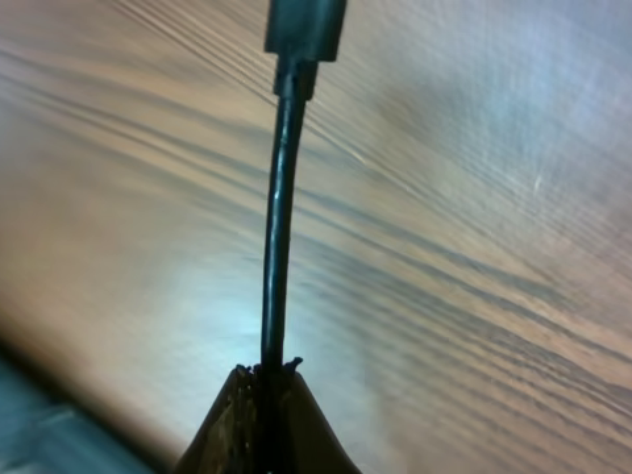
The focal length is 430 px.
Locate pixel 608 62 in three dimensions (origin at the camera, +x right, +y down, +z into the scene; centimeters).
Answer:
(10.8, -6.5, 16.7)

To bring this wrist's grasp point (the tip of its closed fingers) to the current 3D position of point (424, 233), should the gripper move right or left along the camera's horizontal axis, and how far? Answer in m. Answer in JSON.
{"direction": "right", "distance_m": 0.056}

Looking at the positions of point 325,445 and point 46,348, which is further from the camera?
point 46,348

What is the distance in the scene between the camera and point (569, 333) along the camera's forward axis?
190 mm

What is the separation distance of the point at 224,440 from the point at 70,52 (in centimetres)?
22.6

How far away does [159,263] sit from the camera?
0.23 m

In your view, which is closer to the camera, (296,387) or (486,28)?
(296,387)

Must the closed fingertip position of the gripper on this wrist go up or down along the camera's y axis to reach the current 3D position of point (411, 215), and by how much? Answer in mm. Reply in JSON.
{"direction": "up", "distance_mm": 44}

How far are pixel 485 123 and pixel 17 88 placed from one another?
0.24m

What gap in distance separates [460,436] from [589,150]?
138mm

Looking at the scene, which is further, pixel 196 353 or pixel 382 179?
pixel 196 353

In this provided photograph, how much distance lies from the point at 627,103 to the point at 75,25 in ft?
0.81

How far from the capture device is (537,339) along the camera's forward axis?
0.19 metres

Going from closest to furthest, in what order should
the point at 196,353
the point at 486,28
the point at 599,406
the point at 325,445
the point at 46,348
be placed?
the point at 325,445 → the point at 486,28 → the point at 599,406 → the point at 196,353 → the point at 46,348

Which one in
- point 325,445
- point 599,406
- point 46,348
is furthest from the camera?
point 46,348

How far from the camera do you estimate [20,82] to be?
0.723ft

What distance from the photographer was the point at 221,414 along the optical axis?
0.07 metres

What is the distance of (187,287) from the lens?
225mm

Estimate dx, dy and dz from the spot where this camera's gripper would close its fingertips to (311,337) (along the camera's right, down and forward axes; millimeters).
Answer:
(6, 16, 121)

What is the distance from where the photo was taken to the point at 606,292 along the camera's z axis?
18.4cm

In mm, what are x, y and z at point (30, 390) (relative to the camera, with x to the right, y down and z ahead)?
(-172, 93, 242)

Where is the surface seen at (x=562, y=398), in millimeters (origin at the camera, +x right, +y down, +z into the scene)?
(107, 71, 196)

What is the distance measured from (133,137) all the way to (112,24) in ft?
0.18

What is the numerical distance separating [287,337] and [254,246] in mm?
50

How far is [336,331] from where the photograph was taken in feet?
0.69

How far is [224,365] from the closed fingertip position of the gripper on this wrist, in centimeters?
14.6

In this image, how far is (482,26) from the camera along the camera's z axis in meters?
0.17
